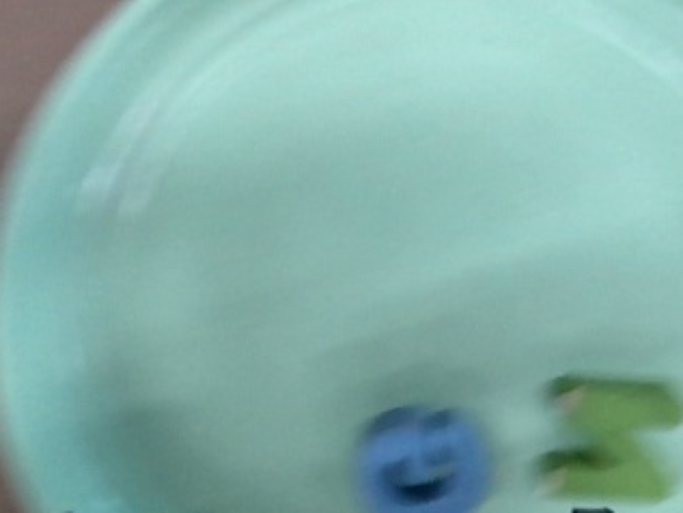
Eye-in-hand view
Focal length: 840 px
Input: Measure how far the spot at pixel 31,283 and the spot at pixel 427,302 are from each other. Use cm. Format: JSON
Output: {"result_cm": 8.8}
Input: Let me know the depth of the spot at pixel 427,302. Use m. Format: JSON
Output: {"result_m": 0.195}
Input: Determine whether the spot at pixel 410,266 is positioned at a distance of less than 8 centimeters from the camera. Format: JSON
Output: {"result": false}
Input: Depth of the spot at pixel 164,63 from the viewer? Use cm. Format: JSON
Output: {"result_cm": 17.4}
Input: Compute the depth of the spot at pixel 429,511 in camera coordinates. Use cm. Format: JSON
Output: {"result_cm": 20.3}
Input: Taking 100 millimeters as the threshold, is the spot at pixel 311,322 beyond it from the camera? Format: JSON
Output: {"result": true}
